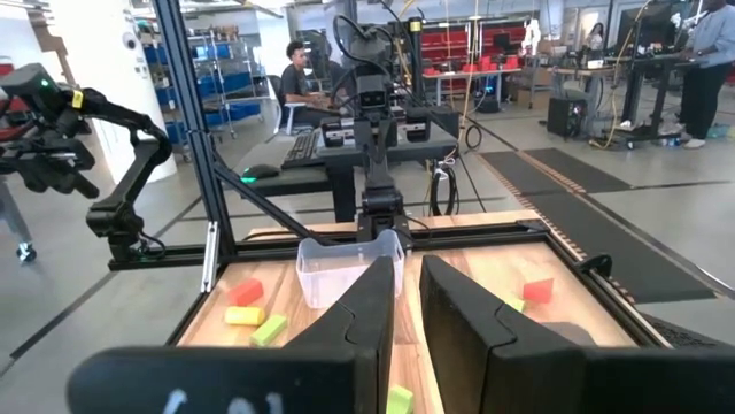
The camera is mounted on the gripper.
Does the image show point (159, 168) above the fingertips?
yes
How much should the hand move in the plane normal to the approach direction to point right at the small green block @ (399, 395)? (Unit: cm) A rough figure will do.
right: 2 cm; down: 33 cm
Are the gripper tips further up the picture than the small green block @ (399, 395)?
yes
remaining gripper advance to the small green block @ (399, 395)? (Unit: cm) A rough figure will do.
26 cm
